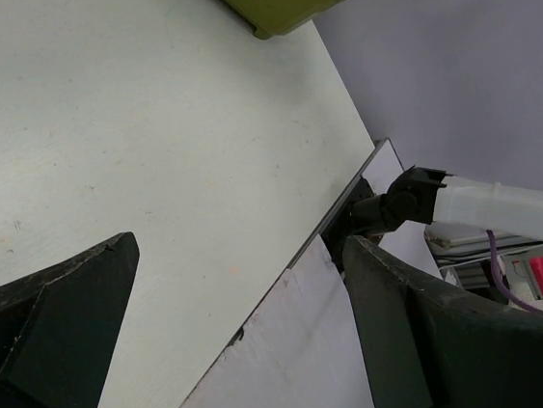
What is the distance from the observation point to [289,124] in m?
0.569

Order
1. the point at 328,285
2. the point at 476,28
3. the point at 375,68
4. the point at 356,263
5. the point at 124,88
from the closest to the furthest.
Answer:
1. the point at 356,263
2. the point at 124,88
3. the point at 328,285
4. the point at 476,28
5. the point at 375,68

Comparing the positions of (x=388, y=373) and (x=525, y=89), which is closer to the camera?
(x=388, y=373)

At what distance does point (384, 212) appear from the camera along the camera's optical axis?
561 millimetres

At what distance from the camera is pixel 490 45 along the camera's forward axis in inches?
26.28

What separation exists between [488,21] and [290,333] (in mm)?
611

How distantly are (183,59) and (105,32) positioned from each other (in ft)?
0.312

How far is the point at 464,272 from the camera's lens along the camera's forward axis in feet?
3.533

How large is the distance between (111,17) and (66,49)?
0.071 m

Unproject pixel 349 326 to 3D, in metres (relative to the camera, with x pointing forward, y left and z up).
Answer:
(0.556, -0.113, -0.178)

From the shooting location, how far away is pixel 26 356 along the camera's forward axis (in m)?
0.077

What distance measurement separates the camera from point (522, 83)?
67.5cm

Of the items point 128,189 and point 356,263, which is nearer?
point 356,263

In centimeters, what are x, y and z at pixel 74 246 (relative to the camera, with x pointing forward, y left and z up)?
(29.3, 15.7, -3.4)

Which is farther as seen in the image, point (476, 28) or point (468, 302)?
point (476, 28)

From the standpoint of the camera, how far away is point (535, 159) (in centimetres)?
72.3

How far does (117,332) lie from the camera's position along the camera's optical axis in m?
0.128

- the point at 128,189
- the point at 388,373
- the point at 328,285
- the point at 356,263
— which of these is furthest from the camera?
the point at 328,285

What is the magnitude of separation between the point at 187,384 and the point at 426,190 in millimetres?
388

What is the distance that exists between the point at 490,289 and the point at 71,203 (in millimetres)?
1142

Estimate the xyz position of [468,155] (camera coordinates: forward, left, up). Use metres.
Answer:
(0.776, -0.395, 0.097)

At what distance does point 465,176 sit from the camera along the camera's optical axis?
79.9 centimetres

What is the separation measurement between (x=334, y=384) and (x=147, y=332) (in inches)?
11.12
